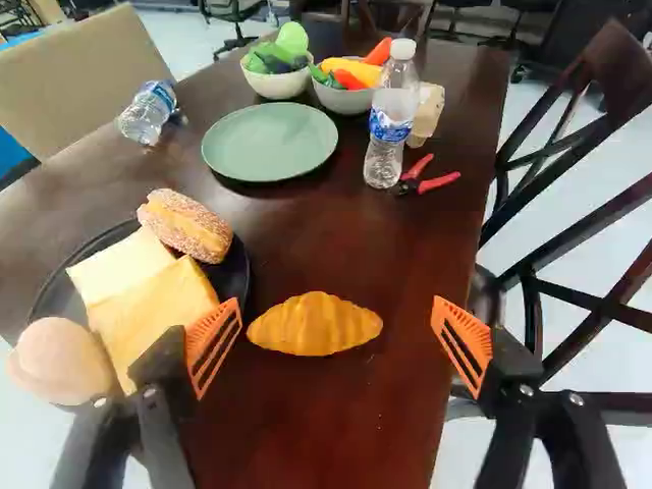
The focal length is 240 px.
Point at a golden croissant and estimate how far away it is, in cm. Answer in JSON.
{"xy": [315, 324], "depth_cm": 24.3}
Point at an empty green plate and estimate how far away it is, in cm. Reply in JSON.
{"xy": [270, 143], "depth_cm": 47.4}
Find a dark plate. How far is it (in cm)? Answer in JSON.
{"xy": [56, 295], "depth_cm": 28.6}
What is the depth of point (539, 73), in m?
2.30
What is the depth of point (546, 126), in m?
1.82
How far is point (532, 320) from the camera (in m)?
0.53
